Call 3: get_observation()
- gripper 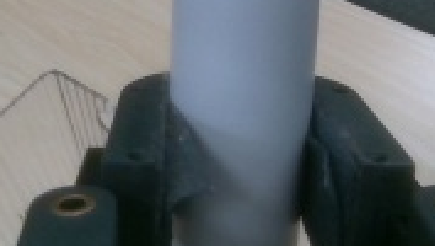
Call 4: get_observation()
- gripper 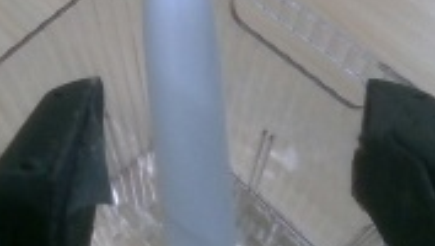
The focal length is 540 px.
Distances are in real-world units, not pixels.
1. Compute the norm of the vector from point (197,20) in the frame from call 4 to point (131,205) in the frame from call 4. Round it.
About 11 cm
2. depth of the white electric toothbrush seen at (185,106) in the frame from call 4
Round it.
About 16 cm
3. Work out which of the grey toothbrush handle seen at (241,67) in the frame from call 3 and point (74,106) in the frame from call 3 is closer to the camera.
The grey toothbrush handle seen at (241,67) in the frame from call 3
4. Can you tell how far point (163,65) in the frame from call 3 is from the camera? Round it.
About 41 cm
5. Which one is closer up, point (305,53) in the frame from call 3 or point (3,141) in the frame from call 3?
Point (305,53) in the frame from call 3
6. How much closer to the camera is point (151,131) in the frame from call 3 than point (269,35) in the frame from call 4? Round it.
9 cm
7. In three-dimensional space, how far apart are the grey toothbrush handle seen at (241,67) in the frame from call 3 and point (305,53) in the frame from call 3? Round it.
About 1 cm
